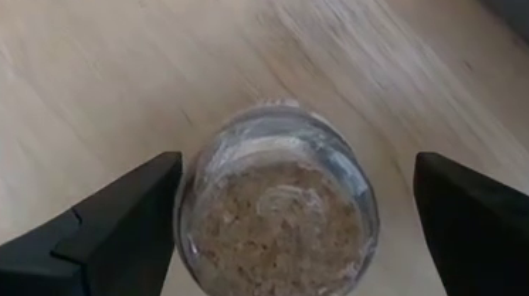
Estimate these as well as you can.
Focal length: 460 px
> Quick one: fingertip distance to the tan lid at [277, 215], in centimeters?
About 2.6 cm
